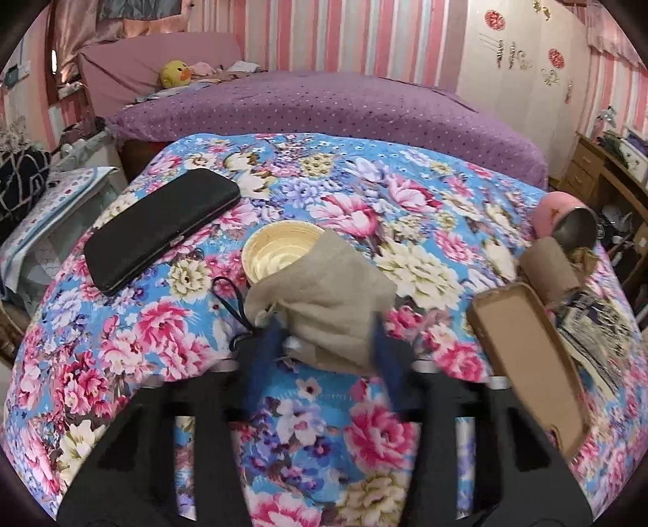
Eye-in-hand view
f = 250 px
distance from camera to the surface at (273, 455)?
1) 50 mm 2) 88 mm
2) 88 mm
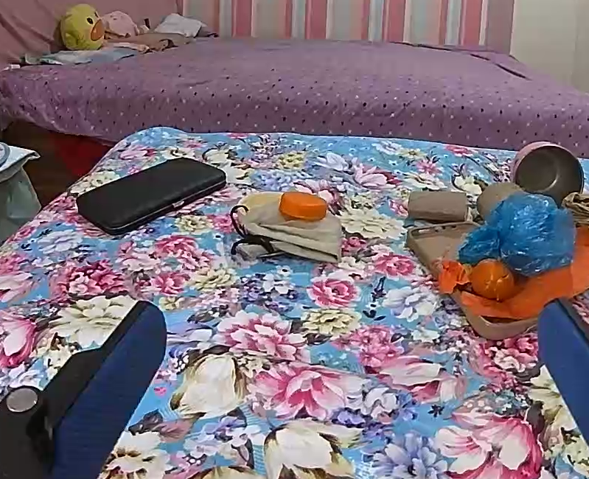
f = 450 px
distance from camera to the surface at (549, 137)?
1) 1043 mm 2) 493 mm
1) 1043 mm
